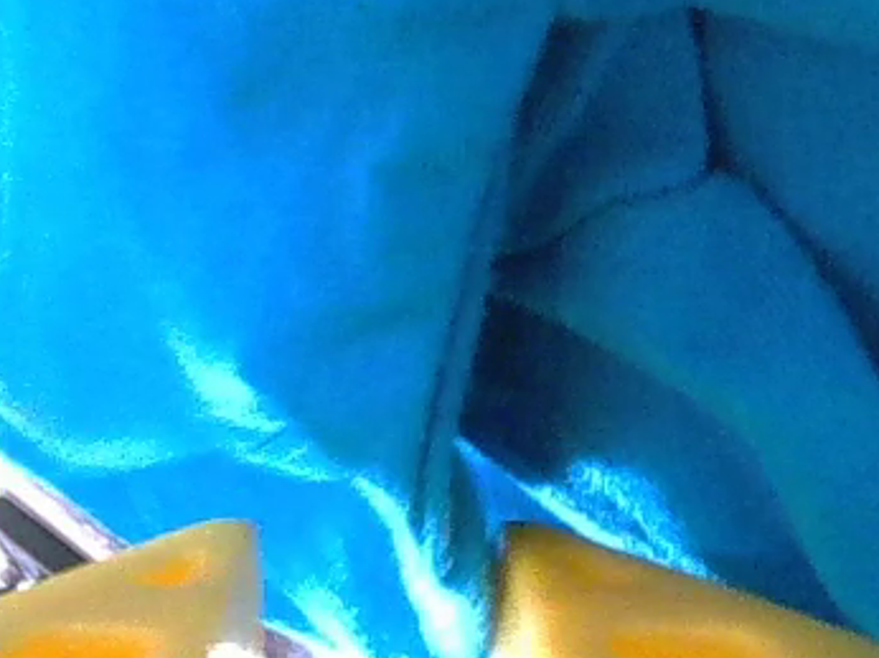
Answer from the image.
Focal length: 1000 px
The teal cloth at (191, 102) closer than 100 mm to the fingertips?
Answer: Yes.
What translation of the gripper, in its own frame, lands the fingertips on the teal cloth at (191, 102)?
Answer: 18 mm to the left; 40 mm up; 17 mm forward.
